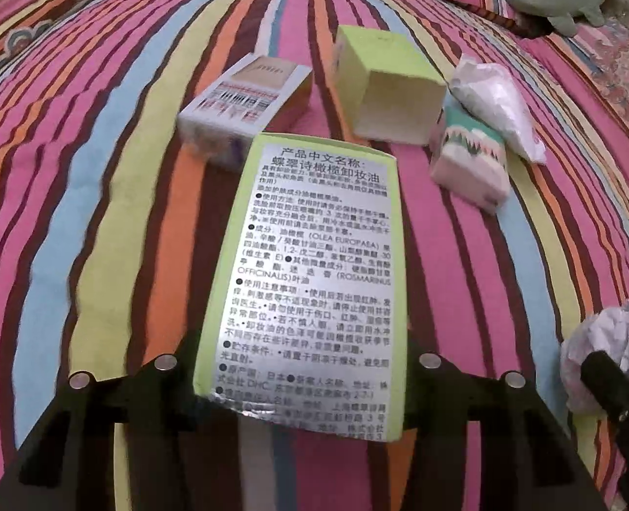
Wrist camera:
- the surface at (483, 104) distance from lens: 18.0cm
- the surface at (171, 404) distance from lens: 6.2cm
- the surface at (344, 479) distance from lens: 9.4cm
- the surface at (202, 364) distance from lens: 6.3cm
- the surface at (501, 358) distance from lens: 12.5cm
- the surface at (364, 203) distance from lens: 8.1cm
